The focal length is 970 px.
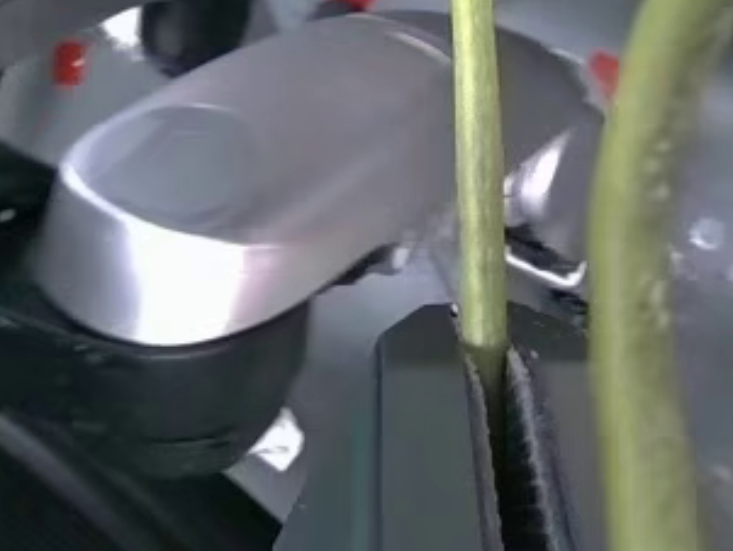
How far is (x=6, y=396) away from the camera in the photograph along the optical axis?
1.007ft

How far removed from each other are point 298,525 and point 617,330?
29 mm

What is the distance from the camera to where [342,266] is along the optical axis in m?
0.331

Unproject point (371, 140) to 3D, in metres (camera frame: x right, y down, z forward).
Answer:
(0.002, -0.048, 0.343)

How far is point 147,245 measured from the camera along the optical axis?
278 mm

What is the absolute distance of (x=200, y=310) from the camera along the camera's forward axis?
286 millimetres

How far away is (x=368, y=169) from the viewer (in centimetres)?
33.8

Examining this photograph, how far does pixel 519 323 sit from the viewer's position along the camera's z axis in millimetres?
85

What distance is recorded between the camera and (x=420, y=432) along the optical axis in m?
0.072

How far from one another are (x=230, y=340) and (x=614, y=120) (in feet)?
0.823

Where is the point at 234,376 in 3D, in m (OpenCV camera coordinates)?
(-0.042, 0.032, 0.307)

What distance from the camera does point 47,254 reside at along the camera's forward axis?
294 mm

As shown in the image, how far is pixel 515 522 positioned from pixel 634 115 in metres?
0.034

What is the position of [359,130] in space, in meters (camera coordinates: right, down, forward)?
(-0.003, -0.052, 0.342)

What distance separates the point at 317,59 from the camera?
359 mm

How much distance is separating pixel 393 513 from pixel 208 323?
8.98 inches
